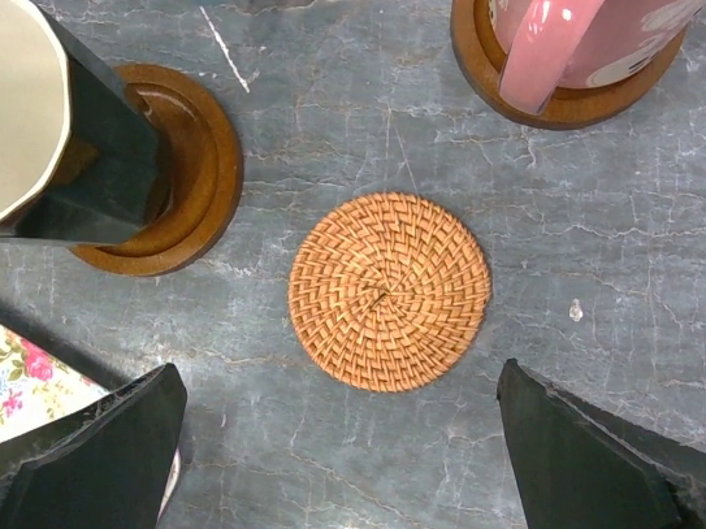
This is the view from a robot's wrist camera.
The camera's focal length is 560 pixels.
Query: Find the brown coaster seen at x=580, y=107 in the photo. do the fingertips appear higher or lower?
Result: Lower.
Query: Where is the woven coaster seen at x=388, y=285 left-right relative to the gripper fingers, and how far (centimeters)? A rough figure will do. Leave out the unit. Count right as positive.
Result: 2
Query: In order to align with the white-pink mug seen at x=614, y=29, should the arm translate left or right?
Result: right
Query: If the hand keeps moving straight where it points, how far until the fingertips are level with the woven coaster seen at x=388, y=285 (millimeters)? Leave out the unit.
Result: 105
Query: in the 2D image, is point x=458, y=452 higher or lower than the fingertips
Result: Lower.
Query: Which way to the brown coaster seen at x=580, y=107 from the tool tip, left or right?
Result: right
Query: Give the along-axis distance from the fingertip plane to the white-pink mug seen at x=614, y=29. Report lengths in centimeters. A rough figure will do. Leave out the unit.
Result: 12
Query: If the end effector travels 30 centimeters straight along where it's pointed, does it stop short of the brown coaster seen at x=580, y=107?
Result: No.
